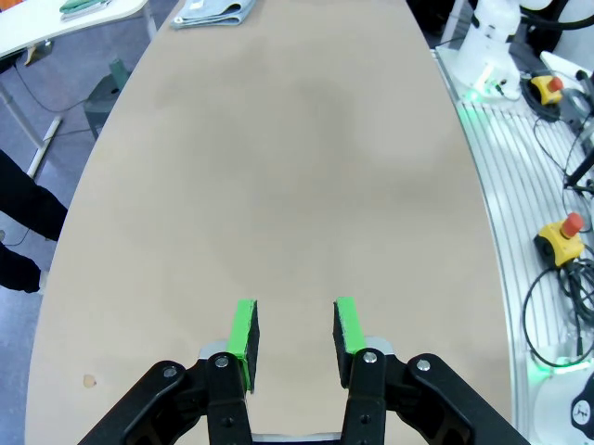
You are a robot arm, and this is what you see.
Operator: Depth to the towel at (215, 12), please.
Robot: 62.9 centimetres or so.
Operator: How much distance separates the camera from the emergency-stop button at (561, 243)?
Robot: Roughly 48.3 centimetres from the viewpoint.
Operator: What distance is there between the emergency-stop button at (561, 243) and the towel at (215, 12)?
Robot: My estimate is 85.3 centimetres.
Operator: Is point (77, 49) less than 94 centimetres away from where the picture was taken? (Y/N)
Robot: N
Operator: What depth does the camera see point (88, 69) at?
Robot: It's about 197.4 centimetres away.
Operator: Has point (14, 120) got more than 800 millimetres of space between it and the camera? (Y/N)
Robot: Y
